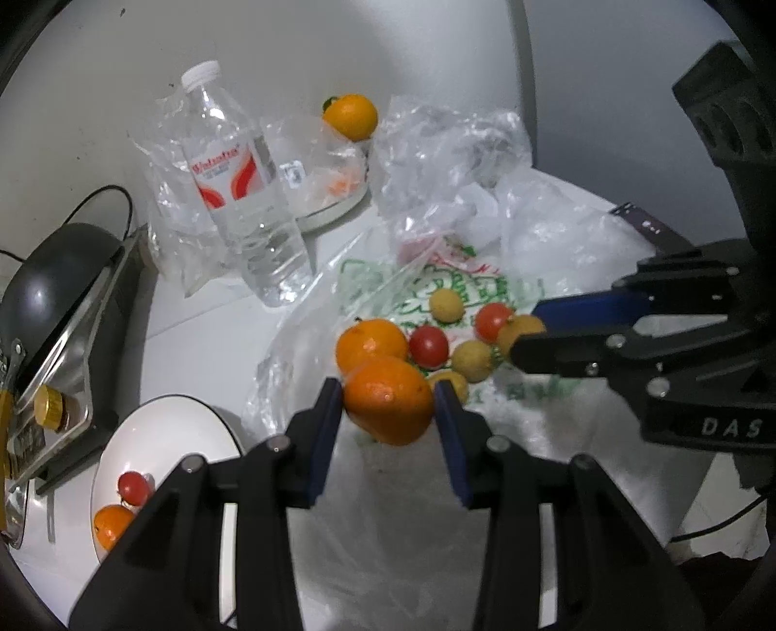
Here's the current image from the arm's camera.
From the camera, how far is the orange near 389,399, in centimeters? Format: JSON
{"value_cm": 10.8}
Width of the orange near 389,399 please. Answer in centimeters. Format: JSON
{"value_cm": 3.8}
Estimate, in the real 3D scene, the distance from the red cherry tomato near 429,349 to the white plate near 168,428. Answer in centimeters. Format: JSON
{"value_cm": 20.0}
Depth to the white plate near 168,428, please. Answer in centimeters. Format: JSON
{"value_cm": 16.6}
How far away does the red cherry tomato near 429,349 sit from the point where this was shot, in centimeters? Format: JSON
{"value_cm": 18.0}
